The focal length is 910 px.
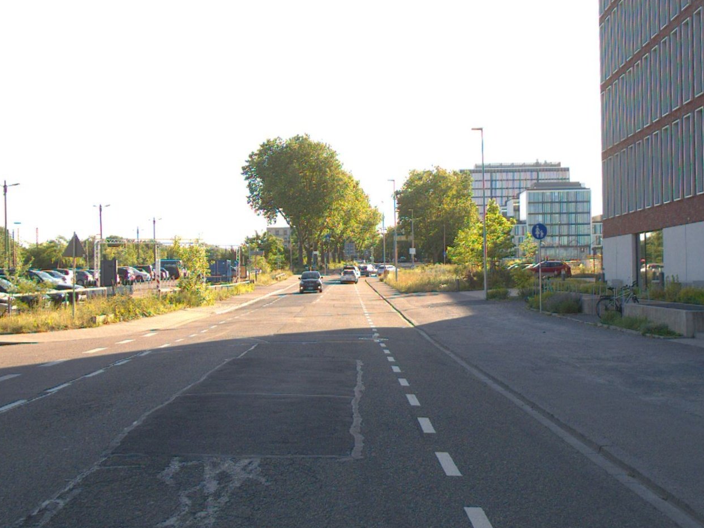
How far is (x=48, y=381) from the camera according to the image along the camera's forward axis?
14.6m

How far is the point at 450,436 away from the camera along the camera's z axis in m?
8.94

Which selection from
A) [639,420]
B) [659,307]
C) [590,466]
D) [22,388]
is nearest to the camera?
[590,466]

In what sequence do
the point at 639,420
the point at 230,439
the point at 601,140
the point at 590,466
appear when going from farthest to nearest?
the point at 601,140 → the point at 639,420 → the point at 230,439 → the point at 590,466

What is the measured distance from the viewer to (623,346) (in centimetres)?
1945

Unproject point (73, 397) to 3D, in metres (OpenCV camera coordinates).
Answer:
(-3.73, 1.71, 12.22)

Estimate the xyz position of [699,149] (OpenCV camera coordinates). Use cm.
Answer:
(1268, -398, 3286)

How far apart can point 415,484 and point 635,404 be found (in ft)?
16.1

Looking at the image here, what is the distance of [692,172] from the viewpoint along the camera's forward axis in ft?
110

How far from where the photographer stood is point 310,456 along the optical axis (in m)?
7.81

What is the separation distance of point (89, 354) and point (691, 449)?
14978mm

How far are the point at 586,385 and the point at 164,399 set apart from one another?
595 cm

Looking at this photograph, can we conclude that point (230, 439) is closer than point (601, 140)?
Yes

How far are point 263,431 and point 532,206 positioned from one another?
26.5 m

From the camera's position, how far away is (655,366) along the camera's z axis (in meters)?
15.5

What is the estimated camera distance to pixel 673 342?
20.4 meters

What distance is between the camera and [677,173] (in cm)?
3558

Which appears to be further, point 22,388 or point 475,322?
point 475,322

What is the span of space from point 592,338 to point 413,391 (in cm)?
1140

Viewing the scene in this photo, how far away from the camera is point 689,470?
720 cm

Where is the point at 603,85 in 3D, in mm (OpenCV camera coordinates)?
(13282, -9018, 47729)

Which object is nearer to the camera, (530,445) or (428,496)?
(428,496)

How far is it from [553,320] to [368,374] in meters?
17.4
